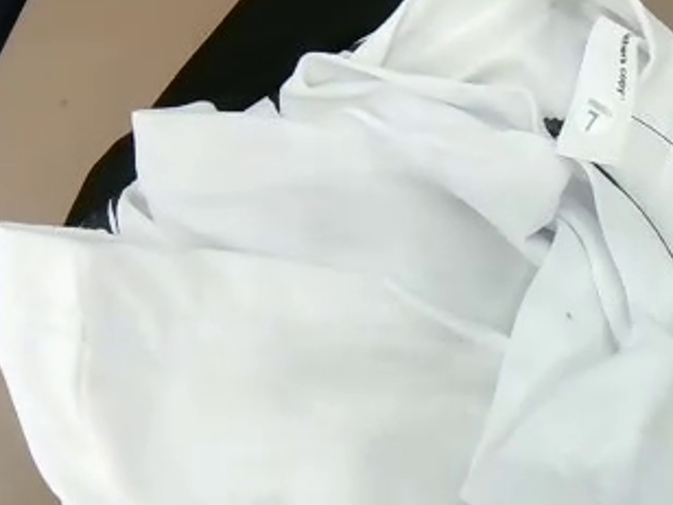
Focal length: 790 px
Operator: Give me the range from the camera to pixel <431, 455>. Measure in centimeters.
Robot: 16.4cm
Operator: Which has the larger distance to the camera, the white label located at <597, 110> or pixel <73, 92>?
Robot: pixel <73, 92>
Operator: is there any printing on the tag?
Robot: yes, some dark printing
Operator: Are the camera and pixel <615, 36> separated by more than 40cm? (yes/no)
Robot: no
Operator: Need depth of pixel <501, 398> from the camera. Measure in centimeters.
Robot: 14.8cm
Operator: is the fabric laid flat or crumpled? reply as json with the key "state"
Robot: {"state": "crumpled"}
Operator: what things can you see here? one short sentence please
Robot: a rumpled pile of white cloth with a small printed tag, something black behind it, and a brownish surface.
